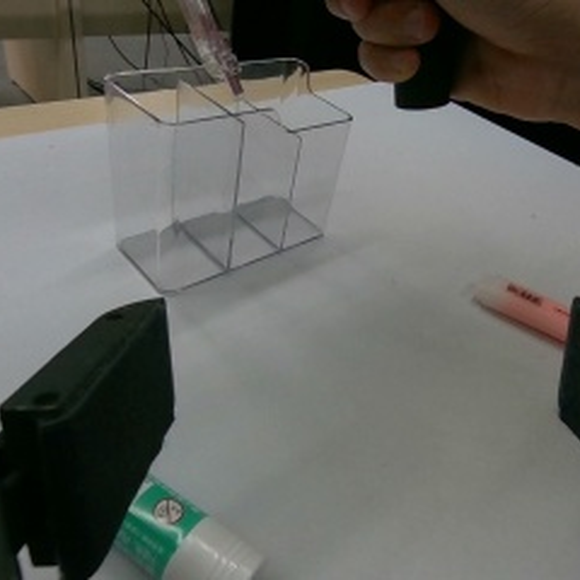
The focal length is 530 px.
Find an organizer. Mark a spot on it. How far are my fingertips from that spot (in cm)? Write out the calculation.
Where the fingertips would meet: at (370, 325), depth ≈ 11.4 cm
Organizer: at (225, 163), depth ≈ 26.0 cm
Ahead = object depth - fingertip depth = 26.0 - 11.4 = 14.6 cm
Right of the fingertips ≈ -5.9 cm
Down from the fingertips ≈ -7.1 cm
Distance = sqrt(ahead^2 + right^2 + down^2) = sqrt(14.6^2 + (-5.9)^2 + (-7.1)^2) = 17.3 cm
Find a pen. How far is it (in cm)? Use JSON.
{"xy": [221, 64], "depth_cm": 23.0}
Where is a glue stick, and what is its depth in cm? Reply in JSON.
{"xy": [170, 537], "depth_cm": 16.9}
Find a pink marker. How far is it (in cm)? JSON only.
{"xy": [501, 296], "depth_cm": 32.9}
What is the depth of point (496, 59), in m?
0.203
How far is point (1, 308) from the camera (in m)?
0.259
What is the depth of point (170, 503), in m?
0.178
